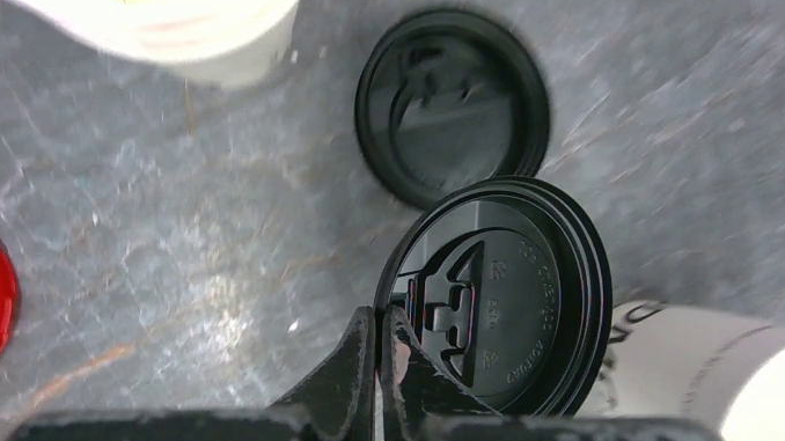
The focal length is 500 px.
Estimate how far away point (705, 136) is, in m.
0.278
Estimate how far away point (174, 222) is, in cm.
24.1
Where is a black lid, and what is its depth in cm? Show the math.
Position in the image: (452, 101)
Endpoints: (357, 132), (539, 74)
Size in pixels = √((539 - 357)² + (132 - 74)²) = 191 px
Real size ≈ 8.9 cm
Depth = focal length · real size / size in pixels = 500 · 8.9 / 191 = 23.3 cm
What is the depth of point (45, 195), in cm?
23.1
